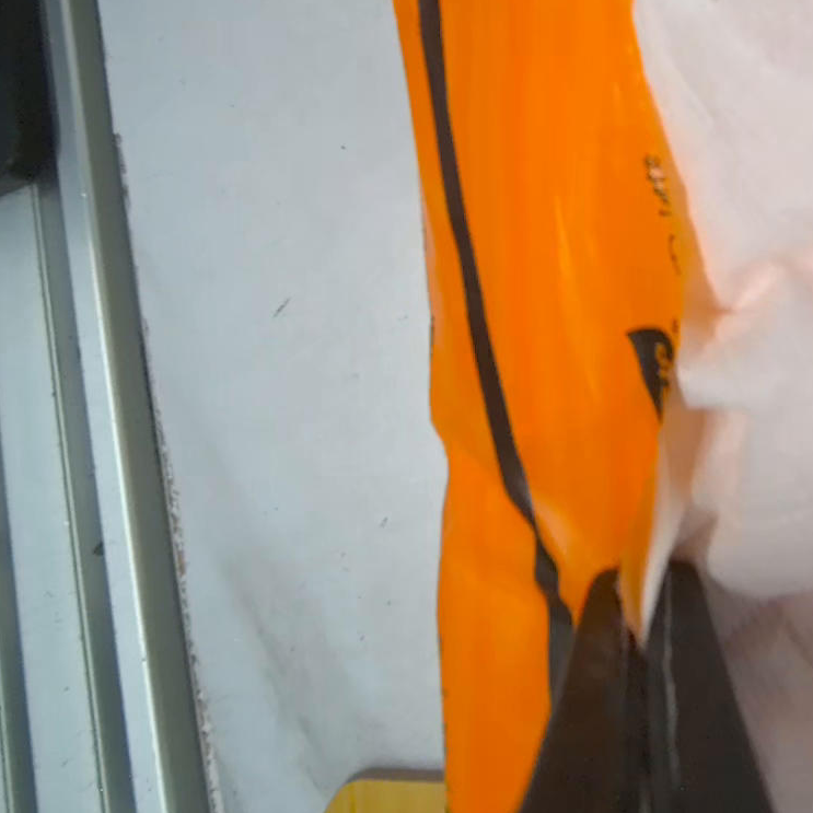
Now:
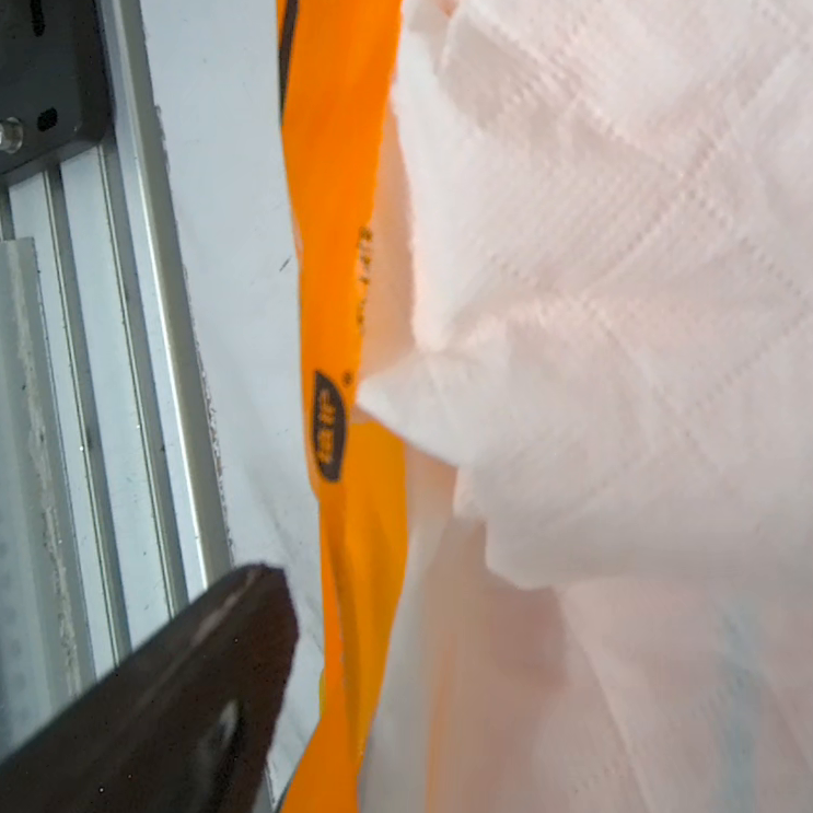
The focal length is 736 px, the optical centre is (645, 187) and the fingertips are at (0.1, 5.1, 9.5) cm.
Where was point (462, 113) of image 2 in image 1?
[748, 45]
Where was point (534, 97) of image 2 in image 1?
out of view
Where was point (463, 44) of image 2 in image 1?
out of view
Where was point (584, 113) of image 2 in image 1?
out of view
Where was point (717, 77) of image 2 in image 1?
out of view
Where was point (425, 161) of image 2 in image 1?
[697, 99]
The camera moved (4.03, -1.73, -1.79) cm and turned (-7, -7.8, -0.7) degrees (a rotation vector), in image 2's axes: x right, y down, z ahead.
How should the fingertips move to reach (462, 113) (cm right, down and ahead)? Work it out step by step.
Same point in image 1: (748, 45)
Lens distortion: small
With the camera's turn undone = (748, 45) rotated by (7, 7.8, 0.7) degrees = (861, -55)
Disparity in x = 861 − 462 = 399 px
Pixels from centre = 861 − 645 = 216 px
Depth = (focal length × move right − pixels from centre × move ahead) ÷ disparity = (736 × 4.03 − 216 × (-1.79)) ÷ 399 = (2966.08 − (-386.64)) ÷ 399 = 3352.72 ÷ 399 = 8.4 cm
Right of the camera = (x − centre x) × depth ÷ focal length = (462 − 645) × 8.4 ÷ 736 = -2.1 cm
Down from the camera = (y − centre y) × depth ÷ focal length = (113 − 187) × 8.4 ÷ 736 = -0.8 cm
From the fingertips = (right, down, depth) − fingertips = (-2.1, -0.8, 8.4) − (0.1, 5.1, 9.5) = (-2.2, -5.9, -1.1) cm
If I closed now, would that point be between the fingertips? no
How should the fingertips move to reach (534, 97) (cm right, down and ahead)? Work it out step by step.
Same point in image 1: out of view, so can't triangulate
Depth by eye ≈ 8.4 cm
Right of the camera = (x − centre x) × depth ÷ focal length = (534 − 645) × 8.4 ÷ 736 = -1.3 cm
Down from the camera = (y − centre y) × depth ÷ focal length = (97 − 187) × 8.4 ÷ 736 = -1.0 cm
From the fingertips = (right, down, depth) − fingertips = (-1.3, -1.0, 8.4) − (0.1, 5.1, 9.5) = (-1.4, -6.1, -1.1) cm
If I closed now, would that point be between the fingertips? no
